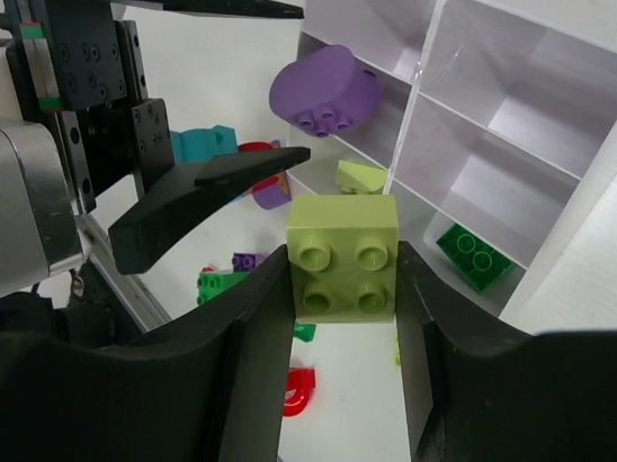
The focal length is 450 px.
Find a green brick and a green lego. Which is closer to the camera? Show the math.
Green brick: pixel (214, 282), depth: about 37.9 cm
Green lego: pixel (341, 236), depth: about 12.7 cm
Depths: 12.7 < 37.9
Closer to the camera: green lego
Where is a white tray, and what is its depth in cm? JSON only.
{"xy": [501, 105], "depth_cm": 32.0}
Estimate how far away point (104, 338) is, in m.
0.545
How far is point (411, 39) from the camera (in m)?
0.360
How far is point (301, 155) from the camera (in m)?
0.257
